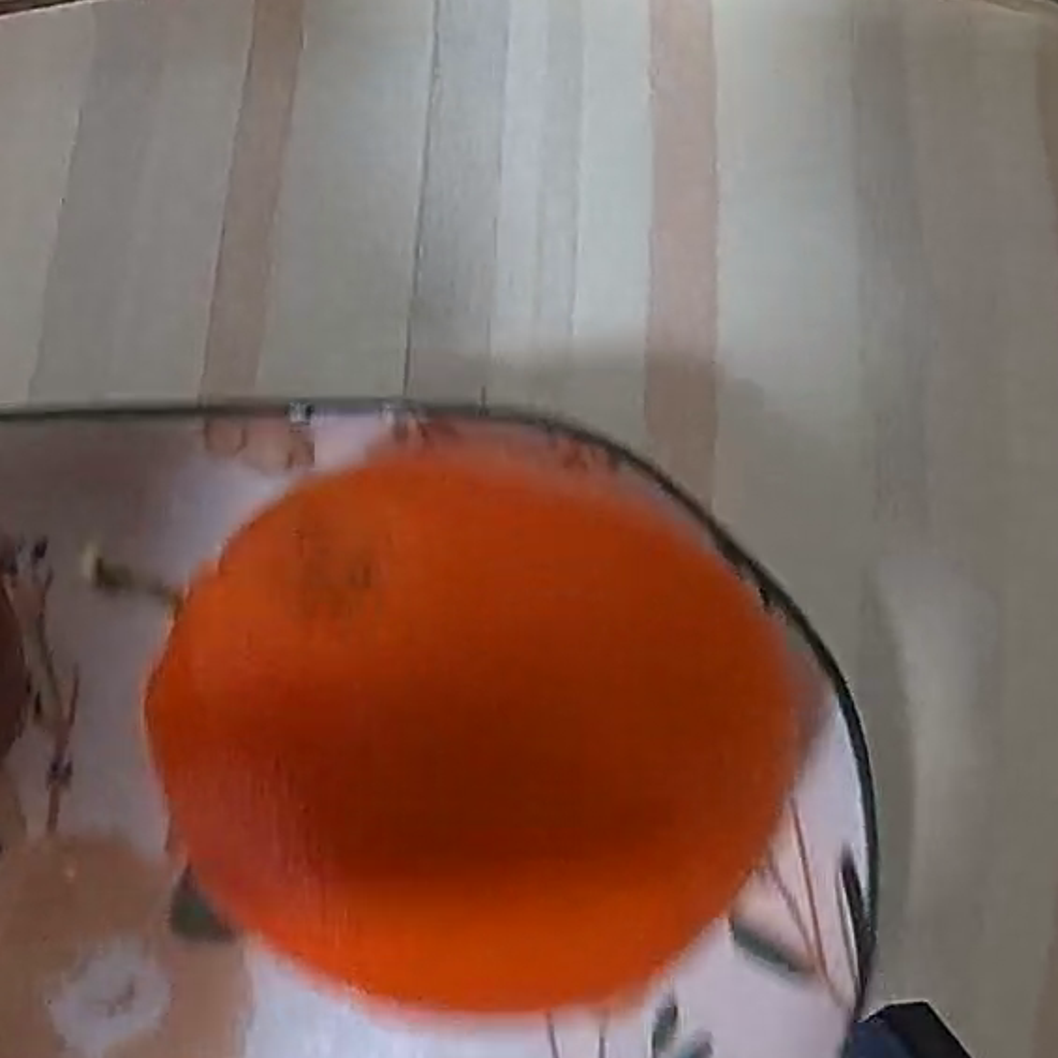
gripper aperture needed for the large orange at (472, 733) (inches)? Somewhere near 3.0 inches.
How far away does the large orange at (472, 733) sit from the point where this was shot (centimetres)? Estimated at 12.3 centimetres.
